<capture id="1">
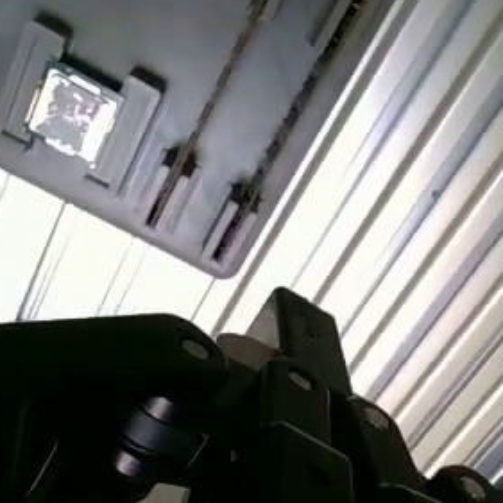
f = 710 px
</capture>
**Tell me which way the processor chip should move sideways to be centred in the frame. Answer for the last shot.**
right

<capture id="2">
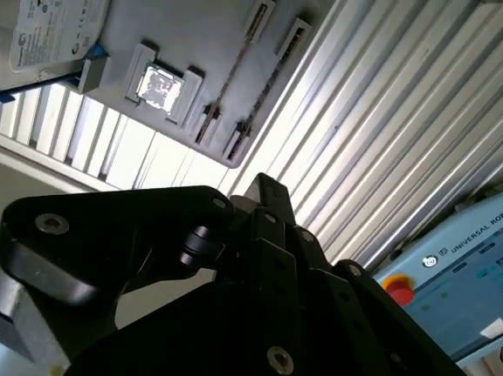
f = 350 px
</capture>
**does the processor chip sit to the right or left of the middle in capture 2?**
left

